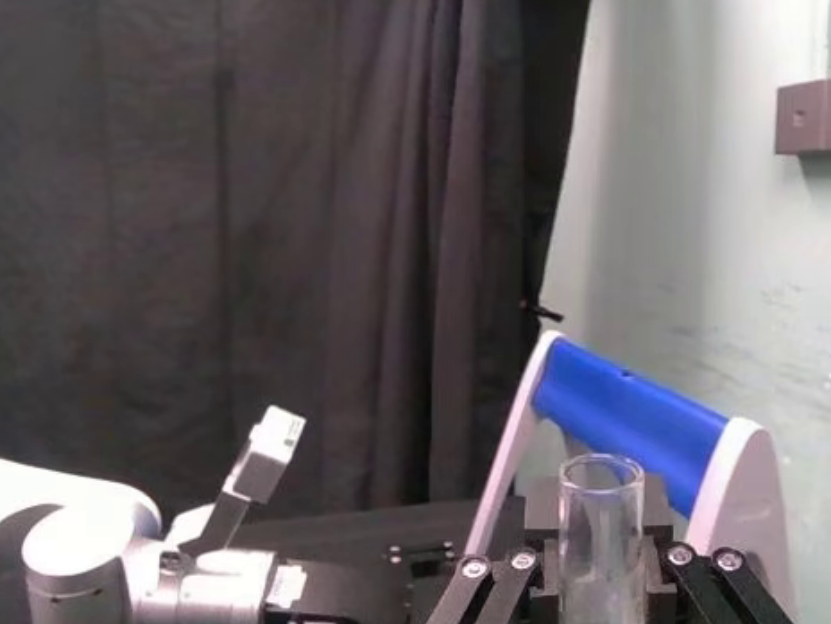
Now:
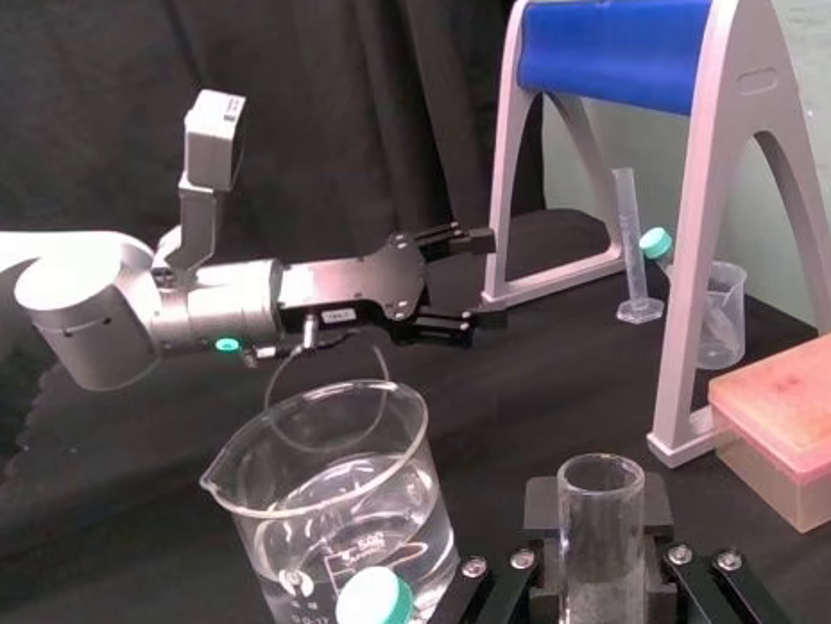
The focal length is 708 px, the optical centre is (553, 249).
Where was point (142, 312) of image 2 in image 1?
[134, 589]
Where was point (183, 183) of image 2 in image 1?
[227, 487]
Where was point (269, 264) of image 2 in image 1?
[269, 560]
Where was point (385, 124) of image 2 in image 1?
[388, 366]
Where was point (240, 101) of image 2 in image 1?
[301, 422]
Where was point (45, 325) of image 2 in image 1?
[37, 586]
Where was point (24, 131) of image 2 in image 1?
[45, 292]
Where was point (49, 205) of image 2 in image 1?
[37, 364]
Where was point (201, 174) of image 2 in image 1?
[248, 484]
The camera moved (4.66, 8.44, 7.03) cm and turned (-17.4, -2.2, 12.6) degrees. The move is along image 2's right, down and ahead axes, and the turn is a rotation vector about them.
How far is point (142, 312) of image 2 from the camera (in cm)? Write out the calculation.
Match in image 1: (134, 589)
Lens distortion: small
Without the rotation = (134, 589) rotated by (17.4, 2.2, -12.6) degrees = (262, 417)
Parallax in x = 262 - 142 = 120 px
Pixels from centre = 262 - 553 = -291 px
Depth = (focal length * move right - pixels from centre * move ahead) / parallax = (708 * 4.66 - (-291) * 7.03) / 120 = (3299.28 - (-2045.73)) / 120 = 5345.01 / 120 = 44.5 cm
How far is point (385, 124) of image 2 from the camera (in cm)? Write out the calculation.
Match in image 1: (388, 366)
Lens distortion: small
Without the rotation = (388, 366) rotated by (17.4, 2.2, -12.6) degrees = (423, 181)
Parallax in y = 181 - 124 = 57 px
Pixels from centre = 181 - 249 = -68 px
Depth = (focal length * move down - pixels from centre * move ahead) / parallax = (708 * 8.44 - (-68) * 7.03) / 57 = (5975.52 - (-478.04)) / 57 = 6453.56 / 57 = 113.2 cm
